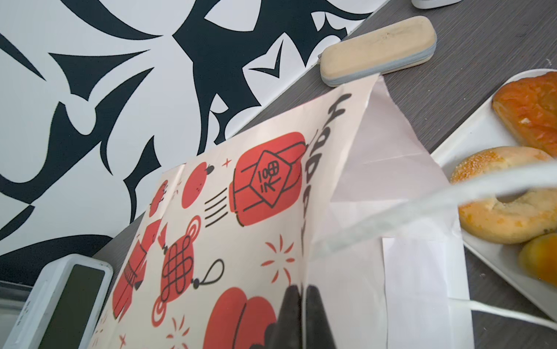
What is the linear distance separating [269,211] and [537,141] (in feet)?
0.903

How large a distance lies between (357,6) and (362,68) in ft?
0.719

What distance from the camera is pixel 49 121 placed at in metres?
0.375

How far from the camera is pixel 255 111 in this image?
0.513m

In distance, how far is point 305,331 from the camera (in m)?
0.074

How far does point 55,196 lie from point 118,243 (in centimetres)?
11.7

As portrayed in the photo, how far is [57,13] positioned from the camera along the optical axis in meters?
0.318

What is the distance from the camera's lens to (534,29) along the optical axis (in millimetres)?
297

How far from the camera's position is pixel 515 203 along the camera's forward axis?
19.7 centimetres

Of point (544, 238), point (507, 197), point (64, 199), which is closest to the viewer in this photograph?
point (544, 238)

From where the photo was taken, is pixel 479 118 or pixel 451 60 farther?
pixel 451 60

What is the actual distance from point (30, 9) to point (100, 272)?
33.7 cm

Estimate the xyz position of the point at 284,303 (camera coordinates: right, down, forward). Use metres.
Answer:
(0.002, 0.041, 0.086)

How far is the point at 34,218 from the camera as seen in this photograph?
43.7cm

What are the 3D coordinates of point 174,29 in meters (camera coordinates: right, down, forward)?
(-0.157, -0.208, 0.380)

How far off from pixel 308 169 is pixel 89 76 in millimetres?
400

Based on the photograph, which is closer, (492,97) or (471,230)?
(471,230)

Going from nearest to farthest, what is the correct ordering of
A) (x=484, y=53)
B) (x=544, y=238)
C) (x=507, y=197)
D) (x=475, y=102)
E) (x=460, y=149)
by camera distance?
(x=544, y=238) → (x=507, y=197) → (x=460, y=149) → (x=475, y=102) → (x=484, y=53)

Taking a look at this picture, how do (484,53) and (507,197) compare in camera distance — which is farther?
(484,53)

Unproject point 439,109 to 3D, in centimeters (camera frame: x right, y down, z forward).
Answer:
(21.6, -8.1, 30.7)

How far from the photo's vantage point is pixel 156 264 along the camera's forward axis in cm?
20.1

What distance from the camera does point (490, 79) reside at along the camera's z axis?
0.962 ft

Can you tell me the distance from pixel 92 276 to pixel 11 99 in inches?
9.71
